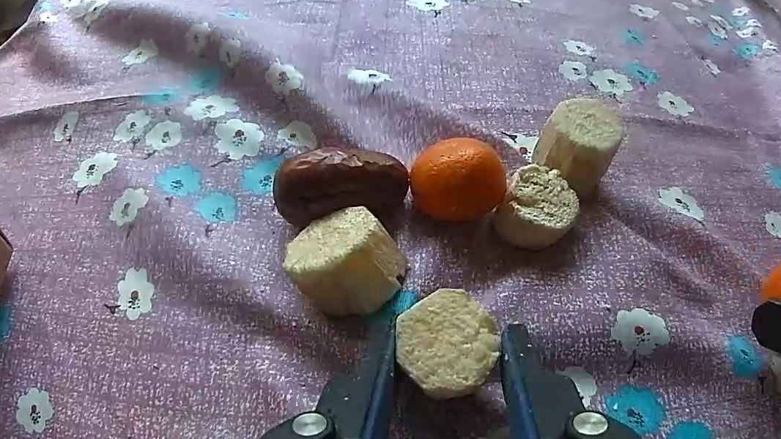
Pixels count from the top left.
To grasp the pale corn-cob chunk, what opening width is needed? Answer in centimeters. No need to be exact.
3 centimetres
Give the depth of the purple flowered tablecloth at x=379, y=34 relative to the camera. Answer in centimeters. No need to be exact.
25 centimetres
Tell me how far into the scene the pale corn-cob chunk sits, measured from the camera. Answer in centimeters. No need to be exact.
12 centimetres
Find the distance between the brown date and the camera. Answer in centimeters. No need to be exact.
15 centimetres
